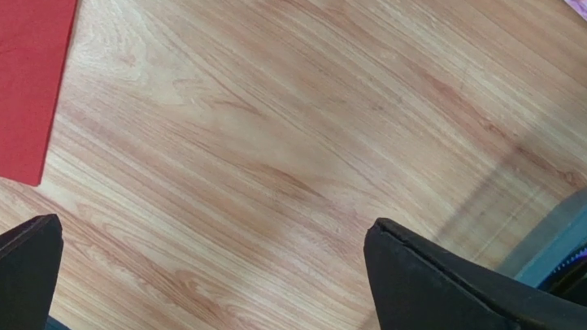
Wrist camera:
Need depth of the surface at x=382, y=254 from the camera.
about 13.9 cm
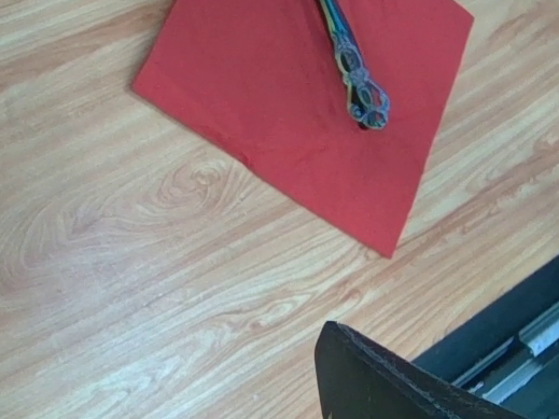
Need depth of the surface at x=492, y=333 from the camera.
about 51.9 cm
